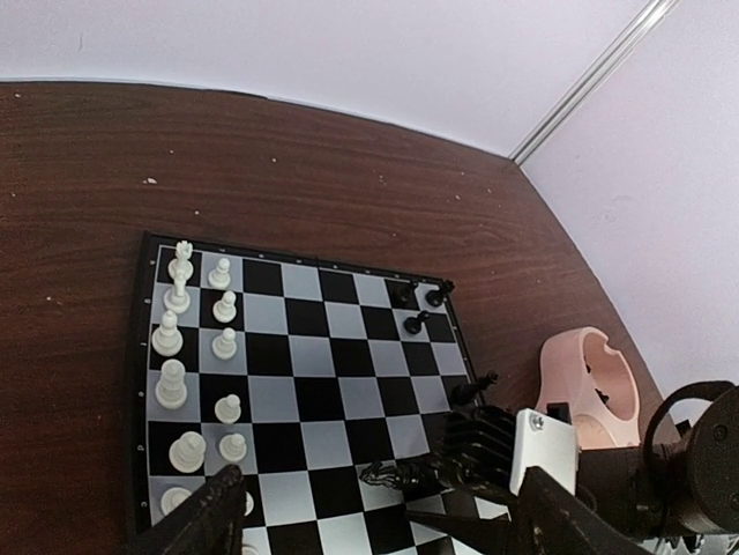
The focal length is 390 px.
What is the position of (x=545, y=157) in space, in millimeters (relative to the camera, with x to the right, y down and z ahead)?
(389, -308, 825)

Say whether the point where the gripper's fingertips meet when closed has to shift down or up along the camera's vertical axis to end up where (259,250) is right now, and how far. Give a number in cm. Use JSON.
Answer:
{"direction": "up", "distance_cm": 8.3}

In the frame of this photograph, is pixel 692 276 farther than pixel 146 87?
Yes

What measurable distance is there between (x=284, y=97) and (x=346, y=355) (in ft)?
1.334

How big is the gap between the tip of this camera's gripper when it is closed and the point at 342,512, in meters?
0.148

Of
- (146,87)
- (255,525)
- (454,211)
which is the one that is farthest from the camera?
(454,211)

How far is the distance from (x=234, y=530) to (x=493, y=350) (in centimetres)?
35.5

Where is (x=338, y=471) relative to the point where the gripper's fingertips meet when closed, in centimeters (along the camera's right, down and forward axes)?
(-2.7, 6.2, 13.4)

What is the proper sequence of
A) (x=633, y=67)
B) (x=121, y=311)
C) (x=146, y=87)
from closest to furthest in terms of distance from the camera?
(x=121, y=311) → (x=146, y=87) → (x=633, y=67)

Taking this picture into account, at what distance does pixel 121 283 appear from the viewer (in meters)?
0.234

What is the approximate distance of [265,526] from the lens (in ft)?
0.607

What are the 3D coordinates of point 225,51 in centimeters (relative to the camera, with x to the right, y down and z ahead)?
(-19.7, -30.1, 40.5)

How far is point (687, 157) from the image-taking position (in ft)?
1.850

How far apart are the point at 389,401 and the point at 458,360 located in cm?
9.0

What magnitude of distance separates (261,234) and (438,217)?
24.7 centimetres

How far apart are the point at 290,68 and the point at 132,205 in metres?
0.317

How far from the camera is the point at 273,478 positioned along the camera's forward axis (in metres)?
0.205

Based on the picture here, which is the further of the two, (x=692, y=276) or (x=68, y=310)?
(x=692, y=276)

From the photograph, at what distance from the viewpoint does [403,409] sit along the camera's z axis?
28.0 centimetres

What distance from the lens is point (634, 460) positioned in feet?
0.537

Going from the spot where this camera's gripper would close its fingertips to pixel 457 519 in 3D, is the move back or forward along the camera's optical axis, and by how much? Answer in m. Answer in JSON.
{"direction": "forward", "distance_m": 0.099}

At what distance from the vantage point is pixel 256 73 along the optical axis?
0.452 metres

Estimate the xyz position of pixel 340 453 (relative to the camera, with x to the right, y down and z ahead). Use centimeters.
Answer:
(-2.6, 10.6, 23.5)

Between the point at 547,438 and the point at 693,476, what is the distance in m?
0.065

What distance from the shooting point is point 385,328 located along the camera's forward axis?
12.43 inches

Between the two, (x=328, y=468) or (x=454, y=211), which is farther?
(x=454, y=211)

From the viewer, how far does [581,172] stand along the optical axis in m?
0.756
